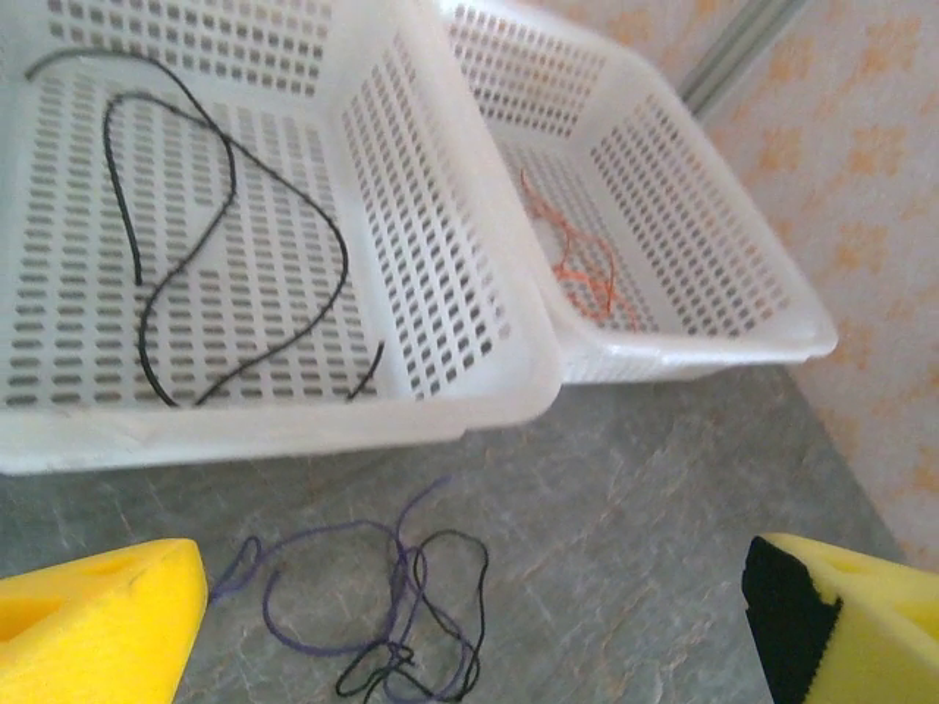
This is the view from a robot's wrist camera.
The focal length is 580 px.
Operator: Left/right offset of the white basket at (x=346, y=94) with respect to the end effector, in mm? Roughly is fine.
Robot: About 93 millimetres to the left, I think.
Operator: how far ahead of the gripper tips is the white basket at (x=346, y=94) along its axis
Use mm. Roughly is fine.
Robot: 397 millimetres ahead.
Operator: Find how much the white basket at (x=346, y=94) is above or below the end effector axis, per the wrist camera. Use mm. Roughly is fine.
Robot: Should be 59 millimetres up.
